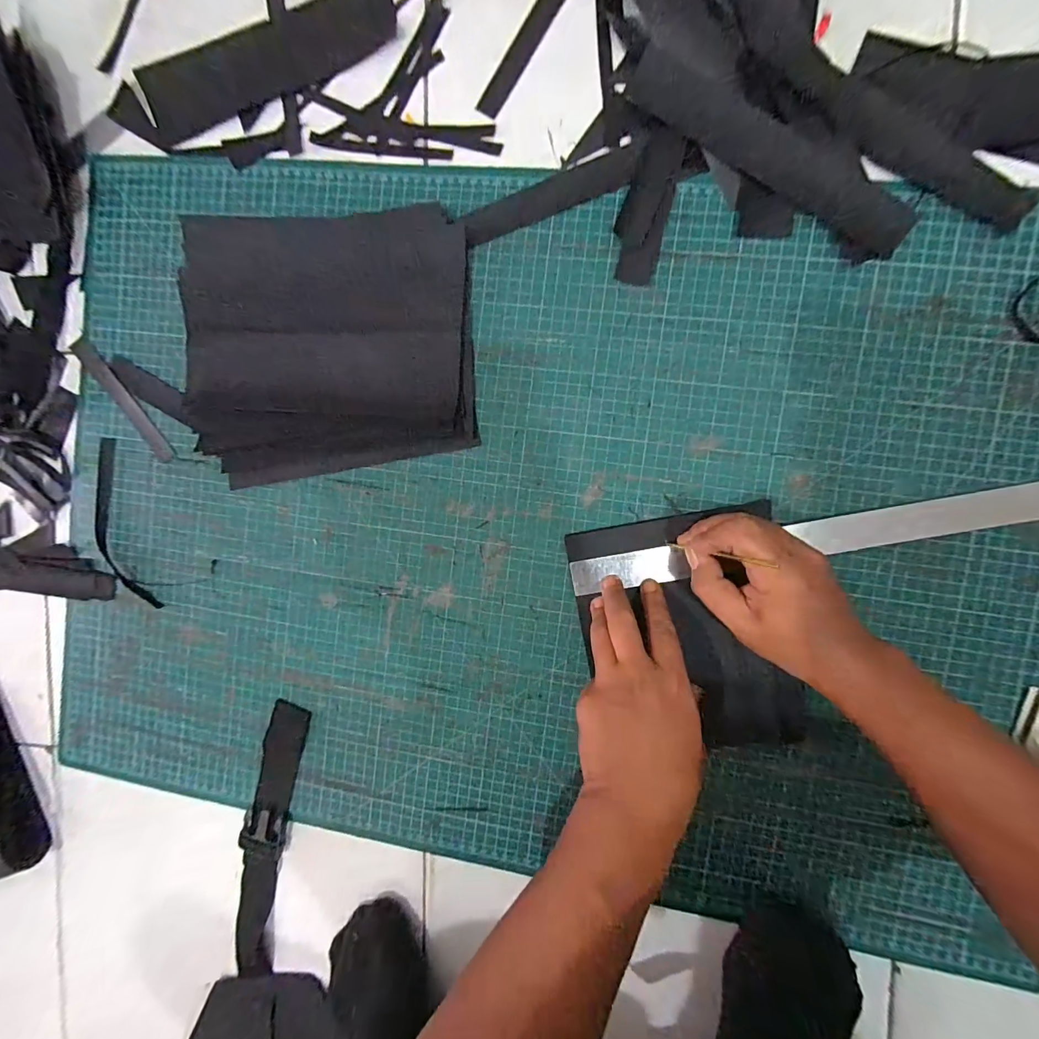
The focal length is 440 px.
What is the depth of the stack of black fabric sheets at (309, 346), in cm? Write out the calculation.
Opposite edges: (186, 353), (472, 353)
Actual span ≈ 24.6 cm
Span in the image = 472 − 186 = 286 px
Distance from the camera = focal length × actual span / span in the image = 440 × 24.6 / 286 = 37.8 cm
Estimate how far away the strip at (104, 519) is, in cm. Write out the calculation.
Opposite edges: (104, 437), (154, 609)
Actual span ≈ 17.2 cm
Span in the image = √((154 − 104)² + (609 − 437)²) = 179 px
Distance from the camera = focal length × actual span / span in the image = 440 × 17.2 / 179 = 42.3 cm
